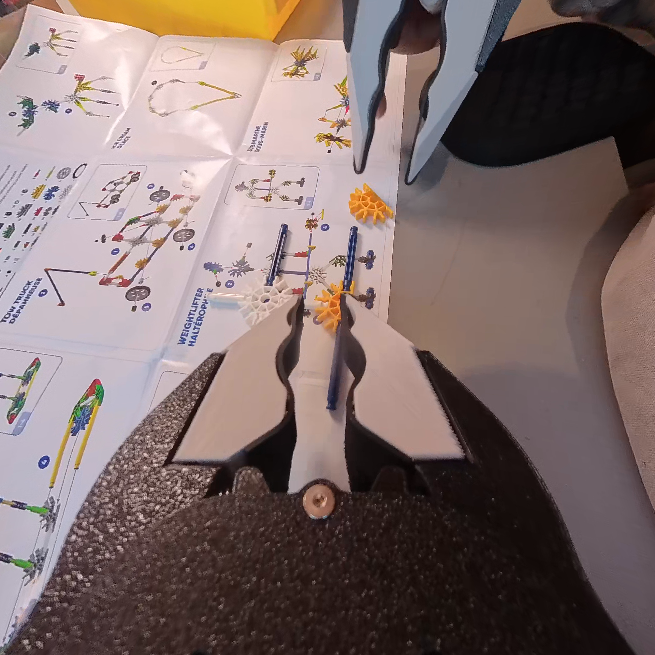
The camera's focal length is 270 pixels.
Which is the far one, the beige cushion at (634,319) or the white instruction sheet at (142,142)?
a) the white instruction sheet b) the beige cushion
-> a
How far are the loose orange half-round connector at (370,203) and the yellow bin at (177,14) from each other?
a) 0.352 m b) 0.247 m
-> a
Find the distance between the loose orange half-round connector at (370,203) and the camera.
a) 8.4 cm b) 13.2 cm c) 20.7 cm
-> c
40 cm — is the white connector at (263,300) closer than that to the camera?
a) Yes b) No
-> a
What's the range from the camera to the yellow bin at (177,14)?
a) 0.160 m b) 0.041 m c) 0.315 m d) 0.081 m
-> c
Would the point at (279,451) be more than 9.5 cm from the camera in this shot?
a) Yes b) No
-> b
